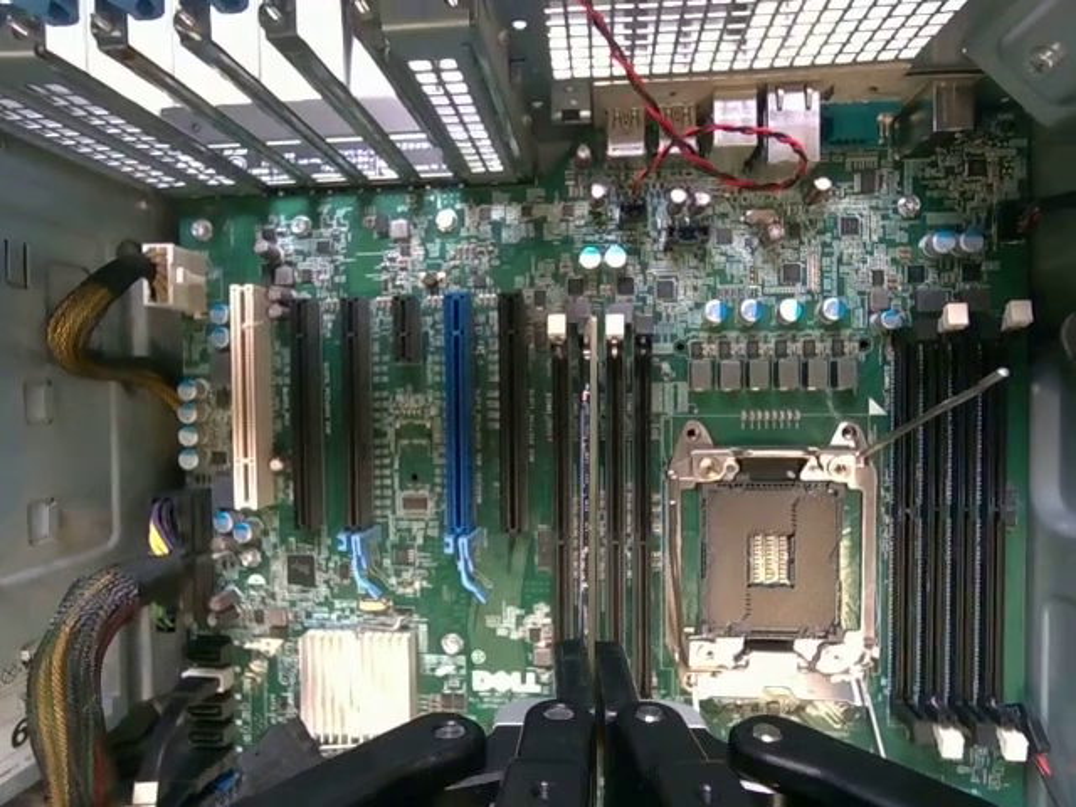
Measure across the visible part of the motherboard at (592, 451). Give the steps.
Real span ~ 31.9 cm
Edge pixels: (182, 448), (1024, 455)
Span in the image = sqrt((1024 - 182)**2 + (455 - 448)**2) = 842 px
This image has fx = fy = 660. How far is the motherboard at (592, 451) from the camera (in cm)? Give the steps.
Distance = focal length * real span / span in the image = 660 * 31.9 / 842 = 25.0 cm
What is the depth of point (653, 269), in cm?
25.0
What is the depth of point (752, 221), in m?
0.243
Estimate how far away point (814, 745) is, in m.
0.089
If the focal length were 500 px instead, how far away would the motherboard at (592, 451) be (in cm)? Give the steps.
Distance = focal length * real span / span in the image = 500 * 31.9 / 842 = 18.9 cm
